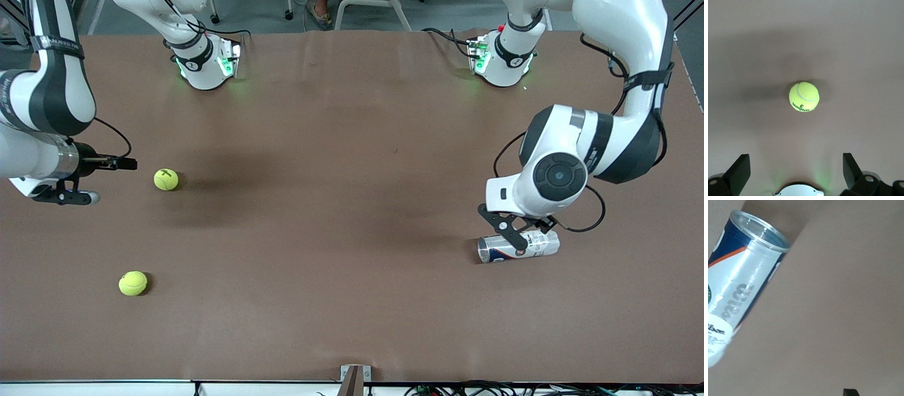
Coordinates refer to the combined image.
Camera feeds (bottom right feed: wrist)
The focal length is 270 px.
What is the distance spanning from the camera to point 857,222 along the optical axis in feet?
1.074

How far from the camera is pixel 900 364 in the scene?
0.426m

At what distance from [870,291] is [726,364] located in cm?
24.9

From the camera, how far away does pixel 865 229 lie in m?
0.331

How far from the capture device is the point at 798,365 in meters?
0.420

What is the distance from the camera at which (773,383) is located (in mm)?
436

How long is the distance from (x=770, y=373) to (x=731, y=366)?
64 millimetres

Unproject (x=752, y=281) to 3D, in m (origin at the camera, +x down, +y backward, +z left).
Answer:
(-0.018, -0.284, 0.058)

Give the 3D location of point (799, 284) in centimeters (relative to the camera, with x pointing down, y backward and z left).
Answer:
(-1.8, -36.0, 1.0)

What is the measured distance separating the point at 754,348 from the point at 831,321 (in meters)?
0.126

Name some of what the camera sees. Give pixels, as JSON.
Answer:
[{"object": "clear tennis ball can", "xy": [730, 301]}]

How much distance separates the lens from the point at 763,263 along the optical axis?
0.276 metres

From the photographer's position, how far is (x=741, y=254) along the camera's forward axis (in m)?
0.266

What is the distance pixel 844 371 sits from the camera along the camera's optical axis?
1.404 ft

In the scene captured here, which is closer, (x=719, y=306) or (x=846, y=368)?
(x=719, y=306)

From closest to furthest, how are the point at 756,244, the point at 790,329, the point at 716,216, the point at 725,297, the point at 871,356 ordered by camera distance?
the point at 756,244 < the point at 725,297 < the point at 716,216 < the point at 790,329 < the point at 871,356

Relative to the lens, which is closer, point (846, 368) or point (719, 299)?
point (719, 299)

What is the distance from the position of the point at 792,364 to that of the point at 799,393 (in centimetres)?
6.2
